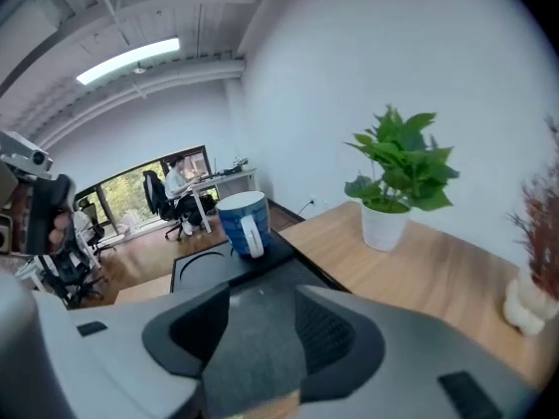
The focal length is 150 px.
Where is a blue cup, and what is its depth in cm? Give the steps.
Pixel: (244, 214)
Endpoints: (225, 233), (269, 217)
Size in pixels = √((269 − 225)² + (233 − 217)²) = 47 px
Actual size ≈ 6.5 cm
Distance = focal length × actual size ÷ size in pixels = 150 × 6.5 ÷ 47 = 20.7 cm
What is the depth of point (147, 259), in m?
1.94
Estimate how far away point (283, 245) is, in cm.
24.7
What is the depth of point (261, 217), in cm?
20.5
